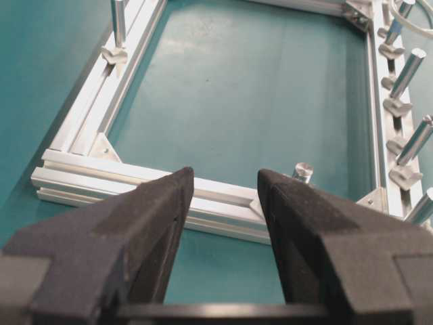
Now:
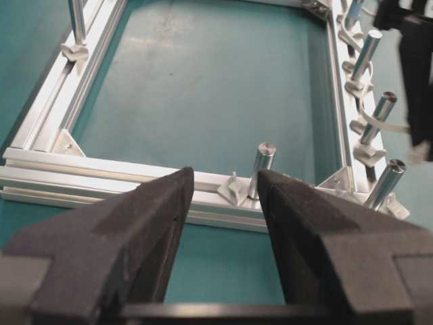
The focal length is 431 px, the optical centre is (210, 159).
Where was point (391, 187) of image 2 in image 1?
[428, 214]
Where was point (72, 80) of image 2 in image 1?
[111, 83]
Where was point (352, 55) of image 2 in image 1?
[392, 71]
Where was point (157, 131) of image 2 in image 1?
[192, 138]
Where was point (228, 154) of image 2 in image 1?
[261, 167]
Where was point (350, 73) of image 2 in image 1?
[389, 90]
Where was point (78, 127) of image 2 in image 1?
[114, 132]
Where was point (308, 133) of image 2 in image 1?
[342, 149]
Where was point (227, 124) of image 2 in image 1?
[261, 135]
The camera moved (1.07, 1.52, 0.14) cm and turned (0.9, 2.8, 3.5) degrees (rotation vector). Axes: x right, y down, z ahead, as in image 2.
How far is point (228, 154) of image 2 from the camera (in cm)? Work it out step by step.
Same point in image 1: (261, 167)
Lens distortion: small
With the camera's turn undone = (261, 167) rotated by (-0.9, -2.8, -3.5) degrees = (240, 171)
Parallax in y = 171 - 154 = 17 px
Pixels from centre = 171 - 159 = 12 px
Depth = (focal length · move down - pixels from centre · move ahead) / parallax = (431 · 1.52 - 12 · 0.14) / 17 = (655.12 - 1.68) / 17 = 653.44 / 17 = 38.4 cm
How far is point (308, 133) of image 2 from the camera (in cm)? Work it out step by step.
Same point in image 1: (342, 149)
Lens distortion: small
With the camera's turn undone = (342, 149) rotated by (-0.9, -2.8, -3.5) degrees = (319, 149)
Parallax in y = 149 - 133 = 16 px
Pixels from centre = 149 - 159 = -10 px
Depth = (focal length · move down - pixels from centre · move ahead) / parallax = (431 · 1.52 - (-10) · 0.14) / 16 = (655.12 - (-1.4)) / 16 = 656.52 / 16 = 41.0 cm
